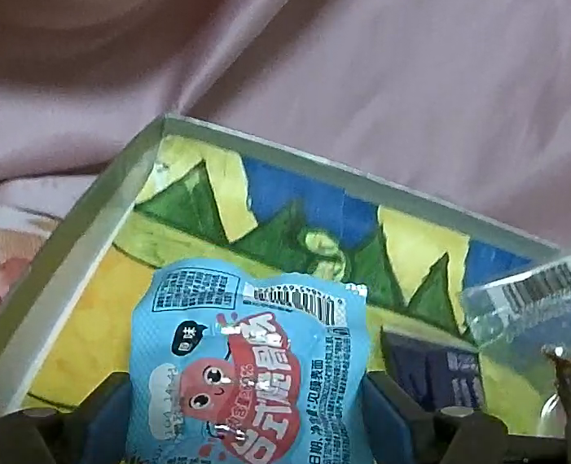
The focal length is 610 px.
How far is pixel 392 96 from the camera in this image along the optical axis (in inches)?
16.18

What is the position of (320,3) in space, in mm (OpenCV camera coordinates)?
(25, -154, 391)

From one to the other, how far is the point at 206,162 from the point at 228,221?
1.30 inches

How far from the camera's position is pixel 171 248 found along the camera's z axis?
0.852 ft

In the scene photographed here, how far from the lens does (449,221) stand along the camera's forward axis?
1.030 feet

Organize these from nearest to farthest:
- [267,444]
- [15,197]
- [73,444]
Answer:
[73,444] → [267,444] → [15,197]

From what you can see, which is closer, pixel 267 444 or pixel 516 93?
pixel 267 444

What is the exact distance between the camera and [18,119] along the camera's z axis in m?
0.28

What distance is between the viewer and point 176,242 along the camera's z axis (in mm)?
263

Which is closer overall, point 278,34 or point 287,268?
point 287,268

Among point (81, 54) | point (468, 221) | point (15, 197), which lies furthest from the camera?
point (468, 221)

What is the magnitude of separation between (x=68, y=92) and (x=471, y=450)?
27.4 cm

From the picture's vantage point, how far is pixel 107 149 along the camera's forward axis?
31.2 cm

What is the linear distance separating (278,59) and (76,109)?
0.499ft

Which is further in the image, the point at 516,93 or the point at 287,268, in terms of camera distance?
the point at 516,93

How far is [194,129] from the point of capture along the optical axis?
0.972 feet

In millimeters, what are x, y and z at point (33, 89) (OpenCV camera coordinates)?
(-126, -72, 281)

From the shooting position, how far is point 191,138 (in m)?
0.30

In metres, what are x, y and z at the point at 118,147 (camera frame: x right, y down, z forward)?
(-0.089, -0.045, 0.316)

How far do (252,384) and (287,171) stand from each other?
0.18 metres

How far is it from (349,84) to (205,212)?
174 mm

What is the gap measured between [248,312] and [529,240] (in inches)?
8.59

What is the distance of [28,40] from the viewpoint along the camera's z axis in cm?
26.1
